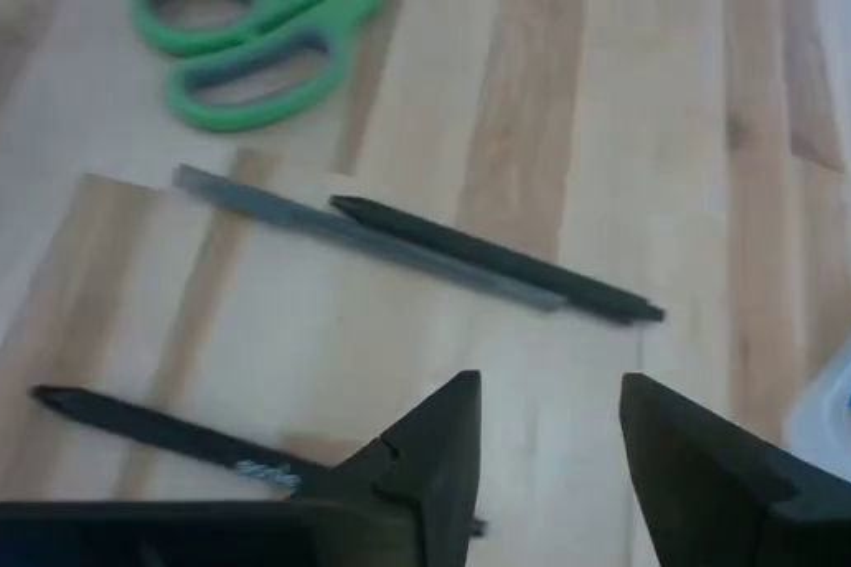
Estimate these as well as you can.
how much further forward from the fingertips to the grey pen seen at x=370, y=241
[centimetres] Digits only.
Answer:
10.3
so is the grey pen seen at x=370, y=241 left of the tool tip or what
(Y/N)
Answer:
Y.
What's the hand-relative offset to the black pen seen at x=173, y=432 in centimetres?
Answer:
11.2 to the left, 4.0 down, 4.3 forward
